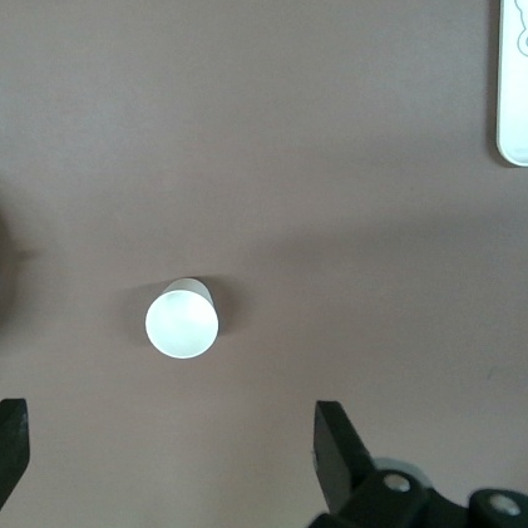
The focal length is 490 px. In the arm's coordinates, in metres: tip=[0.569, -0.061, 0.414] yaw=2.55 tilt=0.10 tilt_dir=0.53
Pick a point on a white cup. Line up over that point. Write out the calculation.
White cup: pixel (182, 319)
Spot straight below the gripper: (208, 233)
Error right in the image ≈ -0.025 m
Error up in the image ≈ -0.074 m
Image right, in the arm's axes = (cos(yaw), sin(yaw)) = (cos(2.55), sin(2.55)) = (-0.830, 0.558)
Image up, in the arm's axes = (-sin(yaw), cos(yaw)) = (-0.558, -0.830)
Move = error right × image right + error up × image up = -0.025 × (-0.830, 0.558) + (-0.074) × (-0.558, -0.830) = (0.062, 0.047) m
Target = tip + move = (0.569, -0.061) + (0.062, 0.047) = (0.631, -0.014) m
Length of the move = √(0.062² + 0.047²) = 0.078 m
Already lined up (within 0.02 m)? 0.078 ≥ 0.02, so no
